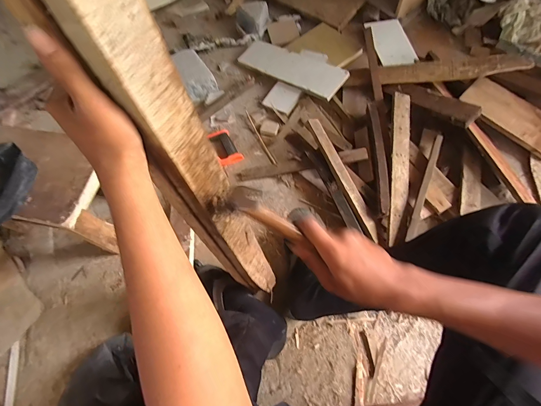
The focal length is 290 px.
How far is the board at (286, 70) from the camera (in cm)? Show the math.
Edge pixels: (245, 50), (340, 87)
True size ≈ 35.2 cm
Apparent size = √((340 - 245)² + (87 - 50)²) = 102 px
Depth = focal length × true size / apparent size = 290 × 35.2 / 102 = 100.1 cm
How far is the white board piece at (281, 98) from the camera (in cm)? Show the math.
Edge pixels: (269, 91), (296, 104)
True size ≈ 10.2 cm
Apparent size = √((296 - 269)² + (104 - 91)²) = 30 px
Depth = focal length × true size / apparent size = 290 × 10.2 / 30 = 98.6 cm
